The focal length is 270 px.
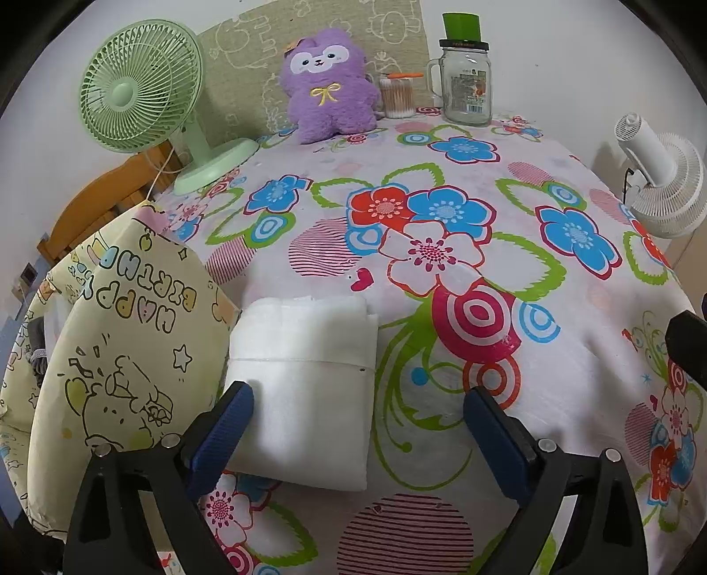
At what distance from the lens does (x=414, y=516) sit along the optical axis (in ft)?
0.29

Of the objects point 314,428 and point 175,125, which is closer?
point 314,428

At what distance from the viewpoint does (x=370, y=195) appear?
0.22 metres

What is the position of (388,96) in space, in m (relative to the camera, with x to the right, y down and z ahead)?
(0.051, -0.337, 0.333)

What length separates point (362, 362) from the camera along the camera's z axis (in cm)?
11.6

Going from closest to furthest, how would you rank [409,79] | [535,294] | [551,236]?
[535,294], [551,236], [409,79]

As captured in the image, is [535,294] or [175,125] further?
[175,125]

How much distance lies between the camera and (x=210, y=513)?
0.314ft

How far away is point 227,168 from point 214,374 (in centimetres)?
36.0

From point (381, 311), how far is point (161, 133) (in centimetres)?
39.3

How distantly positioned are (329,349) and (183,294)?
77mm

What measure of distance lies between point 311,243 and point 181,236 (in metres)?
0.18

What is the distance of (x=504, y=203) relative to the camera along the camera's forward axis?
0.619 feet

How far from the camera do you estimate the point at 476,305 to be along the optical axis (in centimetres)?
14.1

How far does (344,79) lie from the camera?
282 millimetres

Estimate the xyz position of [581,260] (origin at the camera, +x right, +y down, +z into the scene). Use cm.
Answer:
(16.1, -3.4, 14.2)

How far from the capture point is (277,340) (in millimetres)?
121

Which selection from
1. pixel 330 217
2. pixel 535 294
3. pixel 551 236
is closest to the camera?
pixel 535 294

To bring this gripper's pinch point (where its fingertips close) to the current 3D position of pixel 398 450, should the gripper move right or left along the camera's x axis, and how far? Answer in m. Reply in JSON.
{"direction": "right", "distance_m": 0.019}

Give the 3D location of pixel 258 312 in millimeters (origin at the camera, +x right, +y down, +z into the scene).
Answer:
(-49, 2, 131)

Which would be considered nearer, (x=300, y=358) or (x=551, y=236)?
(x=300, y=358)

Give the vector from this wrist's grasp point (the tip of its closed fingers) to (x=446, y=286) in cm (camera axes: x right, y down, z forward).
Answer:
(5.2, -4.8, 2.1)

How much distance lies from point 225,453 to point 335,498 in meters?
0.05

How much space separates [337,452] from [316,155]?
1.092 feet

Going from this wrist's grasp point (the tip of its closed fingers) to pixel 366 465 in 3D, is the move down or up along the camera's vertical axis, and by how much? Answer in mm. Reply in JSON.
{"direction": "down", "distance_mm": 34}

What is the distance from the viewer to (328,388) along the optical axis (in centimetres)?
10.8

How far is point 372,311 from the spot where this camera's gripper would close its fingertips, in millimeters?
41
